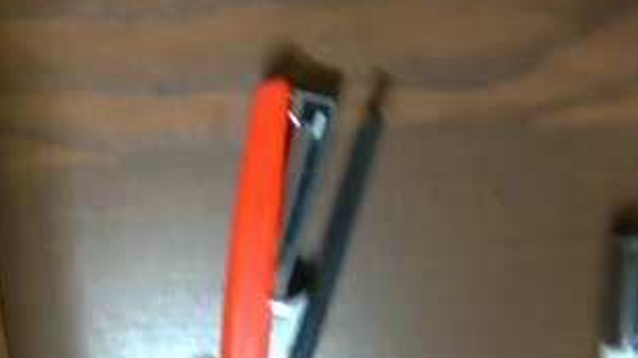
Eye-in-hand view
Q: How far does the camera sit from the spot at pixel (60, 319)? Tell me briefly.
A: 9.3in, roughly.
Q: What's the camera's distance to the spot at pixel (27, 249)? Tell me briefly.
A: About 9.2in from the camera.
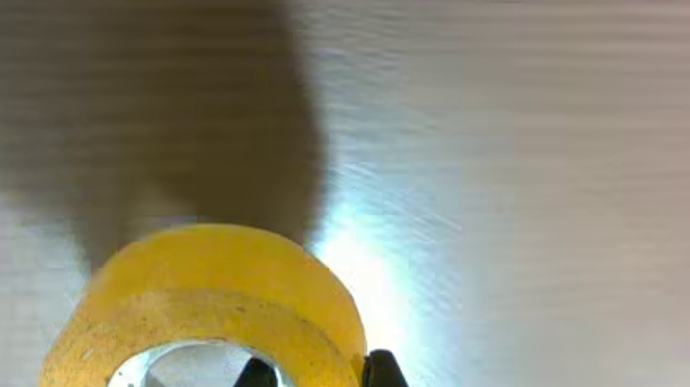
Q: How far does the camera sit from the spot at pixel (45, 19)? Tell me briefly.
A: 3.3in, roughly.
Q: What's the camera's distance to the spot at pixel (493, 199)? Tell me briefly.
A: About 4.8in from the camera.
